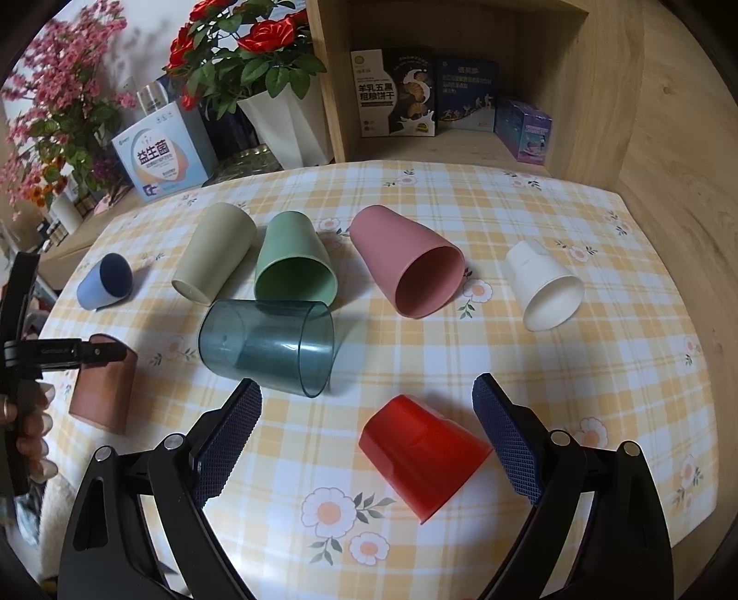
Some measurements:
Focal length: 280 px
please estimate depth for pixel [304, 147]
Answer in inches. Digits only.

17.8

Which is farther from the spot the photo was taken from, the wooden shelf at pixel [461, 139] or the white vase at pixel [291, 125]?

wooden shelf

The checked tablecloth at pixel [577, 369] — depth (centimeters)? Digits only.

19.7

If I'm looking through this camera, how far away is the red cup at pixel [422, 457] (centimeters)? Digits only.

13.2

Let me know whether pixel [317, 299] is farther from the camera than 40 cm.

nope

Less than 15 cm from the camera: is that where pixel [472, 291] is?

nope

